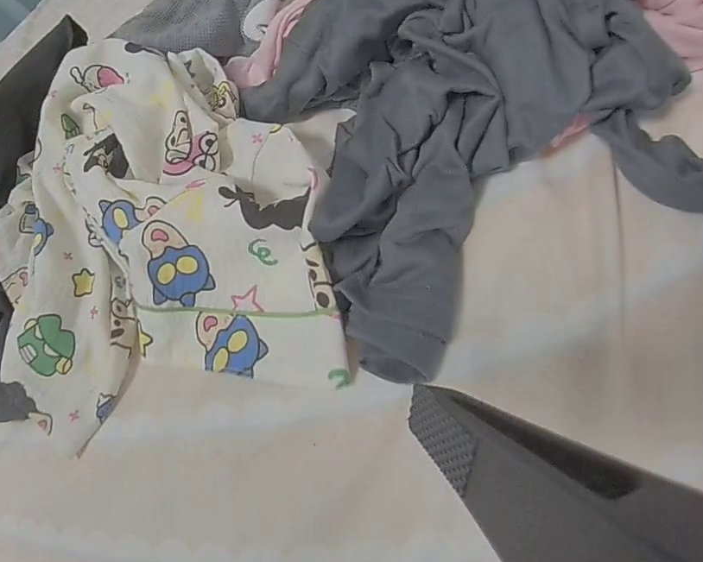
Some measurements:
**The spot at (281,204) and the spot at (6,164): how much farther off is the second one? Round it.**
Approx. 5 centimeters.

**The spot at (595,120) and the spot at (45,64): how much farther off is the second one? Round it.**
Approx. 7 centimeters.

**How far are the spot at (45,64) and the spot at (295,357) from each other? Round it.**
Approx. 32 centimeters.

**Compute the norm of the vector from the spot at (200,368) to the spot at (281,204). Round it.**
Approx. 11 centimeters.

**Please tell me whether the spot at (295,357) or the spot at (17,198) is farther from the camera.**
The spot at (17,198).

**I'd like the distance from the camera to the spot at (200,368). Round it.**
Approx. 27 centimeters.

